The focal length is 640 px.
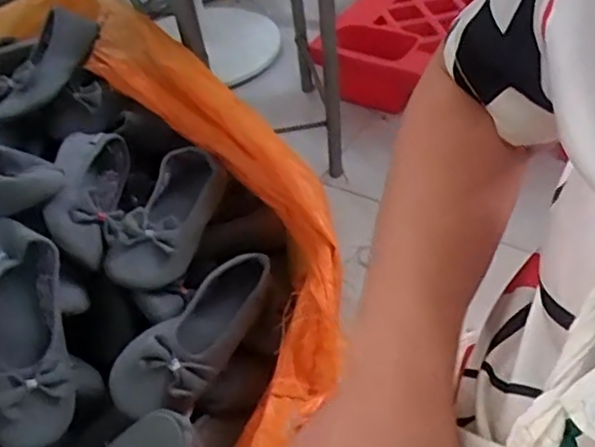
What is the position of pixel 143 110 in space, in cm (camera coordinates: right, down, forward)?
(-22.6, -16.7, 94.7)

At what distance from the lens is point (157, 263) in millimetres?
767

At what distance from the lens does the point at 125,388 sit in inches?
26.23

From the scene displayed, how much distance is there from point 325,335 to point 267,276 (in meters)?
0.169

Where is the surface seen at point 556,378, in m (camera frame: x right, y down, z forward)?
(0.089, 0.053, 0.221)

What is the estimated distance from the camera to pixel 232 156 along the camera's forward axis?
86.5 centimetres

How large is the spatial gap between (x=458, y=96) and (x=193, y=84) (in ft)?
1.918

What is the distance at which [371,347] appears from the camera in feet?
1.055

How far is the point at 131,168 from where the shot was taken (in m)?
0.937

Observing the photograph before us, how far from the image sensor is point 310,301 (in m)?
0.672

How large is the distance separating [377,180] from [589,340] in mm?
1249

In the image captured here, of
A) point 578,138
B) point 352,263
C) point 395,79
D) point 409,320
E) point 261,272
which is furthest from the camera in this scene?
point 395,79

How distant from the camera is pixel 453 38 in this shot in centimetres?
36.8

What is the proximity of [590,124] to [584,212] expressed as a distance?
3.4 centimetres

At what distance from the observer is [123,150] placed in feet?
3.029

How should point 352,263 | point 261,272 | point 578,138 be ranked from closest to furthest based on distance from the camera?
point 578,138, point 261,272, point 352,263

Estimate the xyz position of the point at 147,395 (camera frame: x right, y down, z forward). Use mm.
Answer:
(-155, 178, 671)

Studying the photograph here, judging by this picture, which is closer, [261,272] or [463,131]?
[463,131]

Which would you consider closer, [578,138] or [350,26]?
[578,138]

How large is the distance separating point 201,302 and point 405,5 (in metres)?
0.964

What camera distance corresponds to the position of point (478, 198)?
0.355 m

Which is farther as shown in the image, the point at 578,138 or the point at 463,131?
the point at 463,131

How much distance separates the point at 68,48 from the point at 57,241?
1.347 ft
